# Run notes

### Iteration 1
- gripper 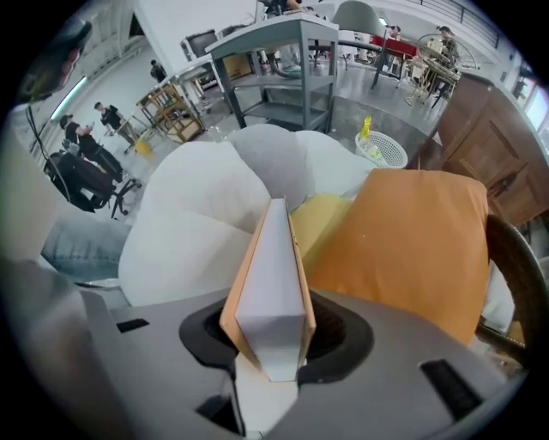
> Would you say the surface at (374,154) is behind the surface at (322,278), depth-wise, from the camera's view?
Yes.

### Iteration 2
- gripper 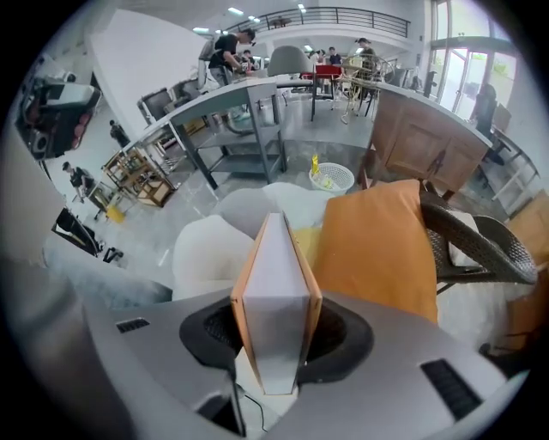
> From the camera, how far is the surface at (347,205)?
~477 mm.
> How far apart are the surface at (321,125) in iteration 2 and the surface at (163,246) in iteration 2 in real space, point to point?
~2001 mm.
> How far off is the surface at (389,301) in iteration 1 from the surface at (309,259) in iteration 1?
~244 mm.
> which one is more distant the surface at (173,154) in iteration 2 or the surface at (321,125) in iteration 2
The surface at (173,154) in iteration 2.
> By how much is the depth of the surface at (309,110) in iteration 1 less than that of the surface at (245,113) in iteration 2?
1110 mm.
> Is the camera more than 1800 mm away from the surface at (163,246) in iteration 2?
No.
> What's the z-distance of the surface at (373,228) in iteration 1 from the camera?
~252 mm.
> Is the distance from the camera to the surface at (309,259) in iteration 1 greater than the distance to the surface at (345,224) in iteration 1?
Yes.
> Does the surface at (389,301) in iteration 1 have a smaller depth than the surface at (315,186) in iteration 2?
Yes.
